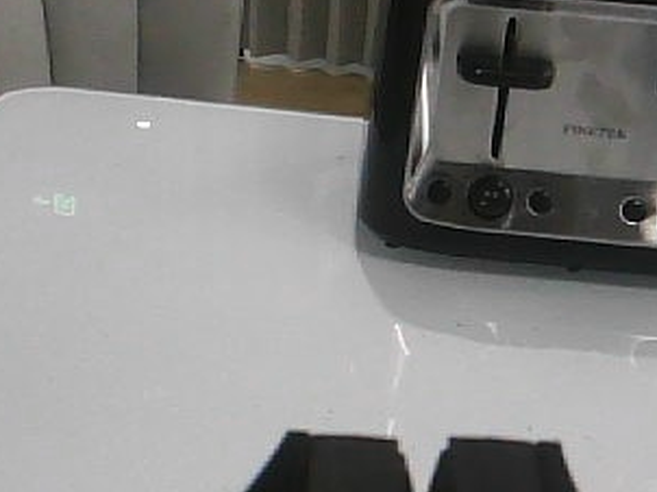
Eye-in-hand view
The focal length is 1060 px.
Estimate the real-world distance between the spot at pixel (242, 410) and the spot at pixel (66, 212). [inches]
About 10.0 inches apart.
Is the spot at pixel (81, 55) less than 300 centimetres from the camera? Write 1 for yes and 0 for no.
1
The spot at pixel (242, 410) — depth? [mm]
Looks like 474 millimetres.
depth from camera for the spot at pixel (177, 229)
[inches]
26.0 inches.
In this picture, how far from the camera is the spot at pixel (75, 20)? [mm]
Maybe 1606 millimetres.
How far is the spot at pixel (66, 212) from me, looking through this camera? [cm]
I'd say 67.5 centimetres.
